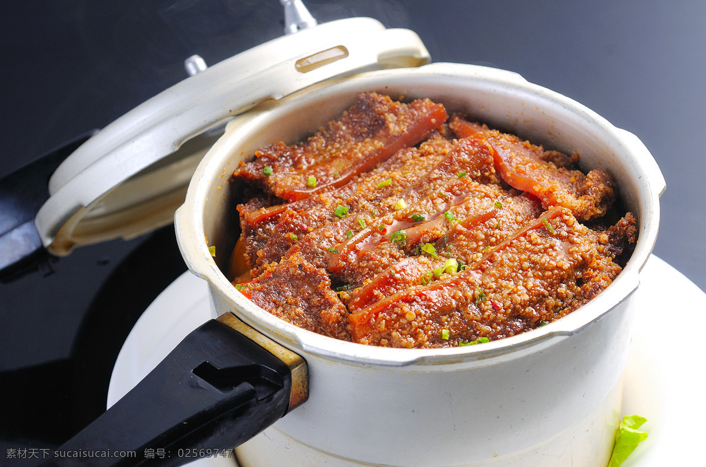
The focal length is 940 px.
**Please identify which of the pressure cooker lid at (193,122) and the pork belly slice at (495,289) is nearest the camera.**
The pork belly slice.

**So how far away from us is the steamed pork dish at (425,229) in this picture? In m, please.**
0.367 metres.

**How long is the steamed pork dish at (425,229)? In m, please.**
0.154 metres.

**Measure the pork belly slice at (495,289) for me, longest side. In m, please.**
0.096 metres.

